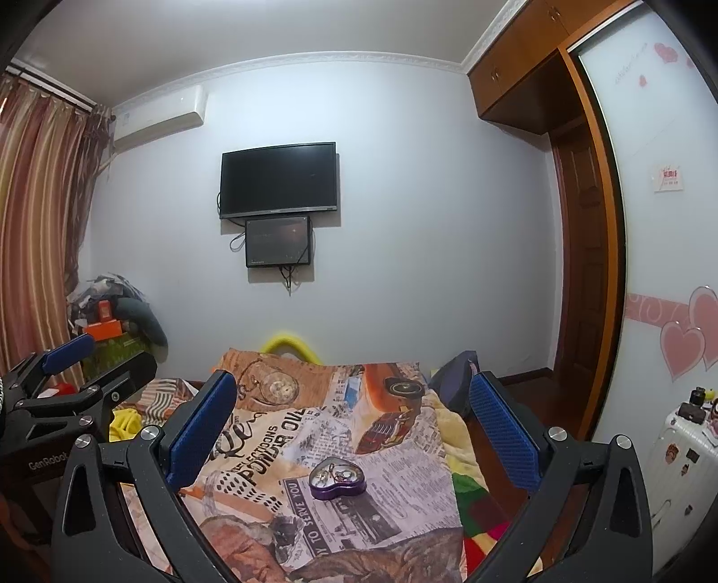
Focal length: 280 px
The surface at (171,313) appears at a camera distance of 1.6 m.
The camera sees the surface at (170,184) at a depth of 1.5 m.
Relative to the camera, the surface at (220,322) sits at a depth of 1.7 m.
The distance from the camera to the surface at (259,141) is 1.5 m.
